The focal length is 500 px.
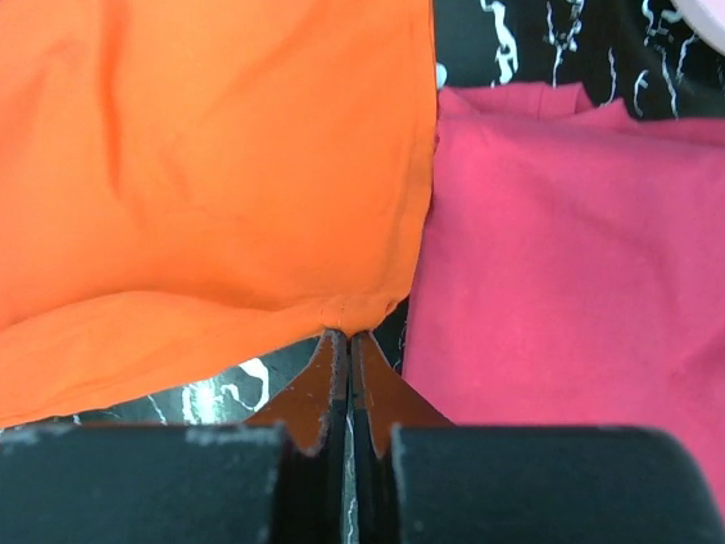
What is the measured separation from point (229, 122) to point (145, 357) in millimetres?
151

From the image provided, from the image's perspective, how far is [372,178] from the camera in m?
0.294

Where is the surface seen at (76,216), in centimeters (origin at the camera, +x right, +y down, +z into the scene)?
(-18.3, -3.6, 31.6)

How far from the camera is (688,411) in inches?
10.22

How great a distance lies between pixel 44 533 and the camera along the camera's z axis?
1.18 inches

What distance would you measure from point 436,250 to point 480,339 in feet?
0.171

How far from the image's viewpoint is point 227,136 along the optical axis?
0.315m

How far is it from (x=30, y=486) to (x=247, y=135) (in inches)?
11.92

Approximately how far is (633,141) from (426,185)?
10.0 centimetres

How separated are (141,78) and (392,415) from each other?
0.317 metres

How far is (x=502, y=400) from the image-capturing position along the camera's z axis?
267mm

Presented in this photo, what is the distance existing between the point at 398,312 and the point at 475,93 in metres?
0.140

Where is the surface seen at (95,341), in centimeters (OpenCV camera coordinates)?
(-15.2, 4.0, 28.3)

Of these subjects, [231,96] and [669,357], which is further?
[231,96]

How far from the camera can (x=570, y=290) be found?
0.250 metres

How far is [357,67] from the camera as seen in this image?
0.309m

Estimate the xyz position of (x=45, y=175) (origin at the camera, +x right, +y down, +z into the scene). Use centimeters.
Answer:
(-20.4, -6.2, 31.8)

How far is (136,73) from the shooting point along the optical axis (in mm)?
321

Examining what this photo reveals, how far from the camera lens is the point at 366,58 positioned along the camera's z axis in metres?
0.309

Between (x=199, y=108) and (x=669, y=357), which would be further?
(x=199, y=108)
